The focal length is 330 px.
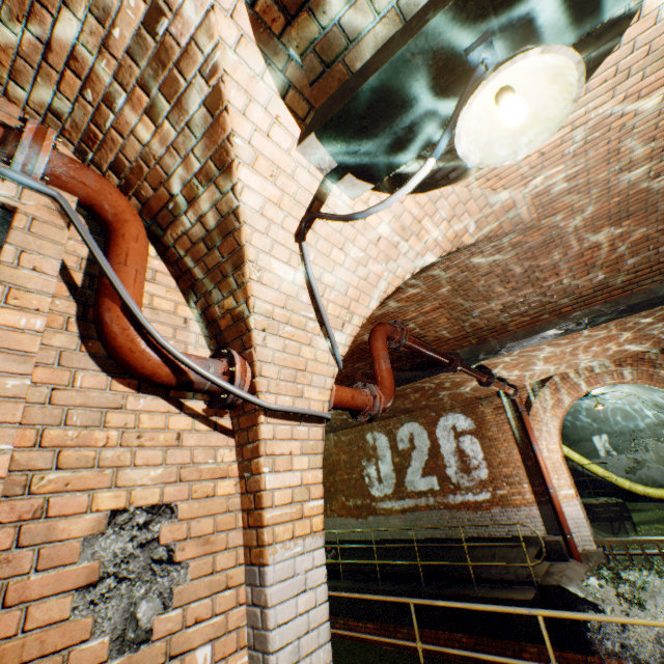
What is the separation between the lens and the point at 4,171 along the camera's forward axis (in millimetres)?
1494

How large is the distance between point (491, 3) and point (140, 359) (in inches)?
89.8

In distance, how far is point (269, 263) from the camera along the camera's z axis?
2.06m

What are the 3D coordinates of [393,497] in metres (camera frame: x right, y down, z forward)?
(2.09, 5.60, 11.23)

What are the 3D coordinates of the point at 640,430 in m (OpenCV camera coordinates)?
(13.39, 4.25, 14.40)

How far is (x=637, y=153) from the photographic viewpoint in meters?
2.86

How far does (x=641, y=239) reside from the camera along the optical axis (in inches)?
154

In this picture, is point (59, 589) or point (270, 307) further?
point (270, 307)

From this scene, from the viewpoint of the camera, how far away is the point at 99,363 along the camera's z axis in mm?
1701

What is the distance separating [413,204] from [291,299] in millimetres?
1292

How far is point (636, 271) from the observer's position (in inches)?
171

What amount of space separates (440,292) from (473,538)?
27.3 feet

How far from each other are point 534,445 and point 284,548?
908 cm

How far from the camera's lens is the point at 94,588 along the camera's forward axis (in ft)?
4.55

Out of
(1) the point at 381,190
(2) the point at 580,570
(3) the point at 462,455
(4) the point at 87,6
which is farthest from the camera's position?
(3) the point at 462,455

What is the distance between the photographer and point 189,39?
1505mm

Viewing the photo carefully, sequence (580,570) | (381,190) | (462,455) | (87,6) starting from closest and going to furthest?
(87,6) < (381,190) < (580,570) < (462,455)

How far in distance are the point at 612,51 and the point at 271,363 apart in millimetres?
2680

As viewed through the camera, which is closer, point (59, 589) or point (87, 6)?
point (59, 589)

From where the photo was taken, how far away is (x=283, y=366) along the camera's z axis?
221 cm

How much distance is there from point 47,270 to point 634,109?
3.84m

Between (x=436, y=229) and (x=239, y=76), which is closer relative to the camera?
(x=239, y=76)

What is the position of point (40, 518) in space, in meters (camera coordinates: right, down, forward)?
(-1.17, 0.75, 1.34)
